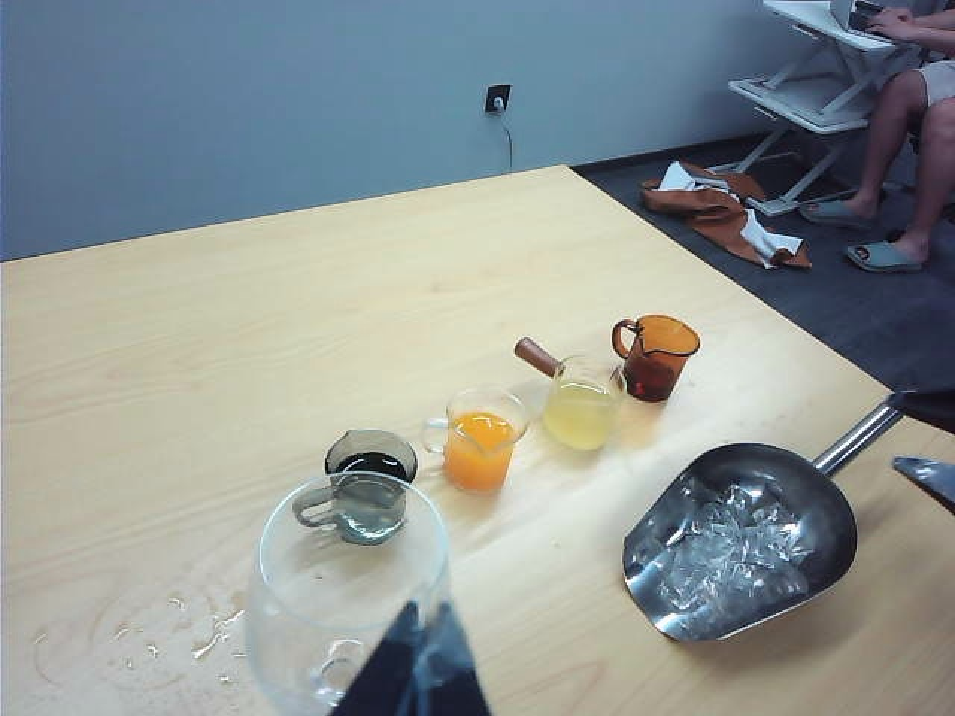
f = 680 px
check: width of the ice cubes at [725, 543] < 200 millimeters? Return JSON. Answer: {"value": true}
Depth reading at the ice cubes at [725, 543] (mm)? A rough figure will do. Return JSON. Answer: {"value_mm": 472}
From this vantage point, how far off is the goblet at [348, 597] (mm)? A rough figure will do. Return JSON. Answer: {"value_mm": 433}
